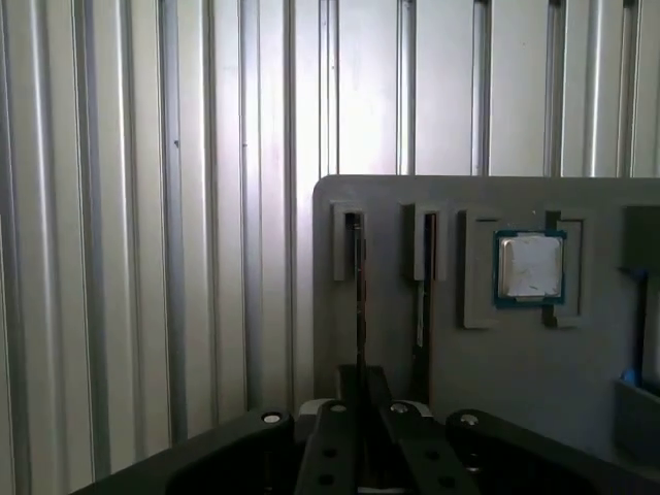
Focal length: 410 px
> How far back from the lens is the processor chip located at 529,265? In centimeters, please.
Approximately 19.3 centimeters
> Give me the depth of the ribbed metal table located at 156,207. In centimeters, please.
Approximately 20.1 centimeters
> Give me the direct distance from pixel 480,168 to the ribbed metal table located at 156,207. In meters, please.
Approximately 0.164 meters
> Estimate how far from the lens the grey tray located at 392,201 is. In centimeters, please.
Approximately 19.7 centimeters
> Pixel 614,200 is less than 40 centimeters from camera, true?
Yes
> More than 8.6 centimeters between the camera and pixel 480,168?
Yes
